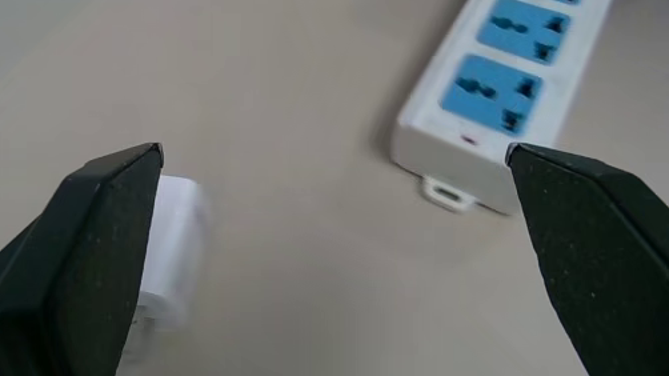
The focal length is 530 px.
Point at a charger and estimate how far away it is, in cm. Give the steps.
Position in the image: (172, 254)
Opposite edges: (156, 333), (188, 179)
Size in the image = sqrt((188 - 156)^2 + (333 - 179)^2) = 157 px
Physical size ≈ 5.7 cm
Distance = focal length * physical size / size in the image = 530 * 5.7 / 157 = 19.2 cm
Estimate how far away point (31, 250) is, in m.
0.06
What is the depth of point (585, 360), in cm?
7.8
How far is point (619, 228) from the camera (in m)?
0.07
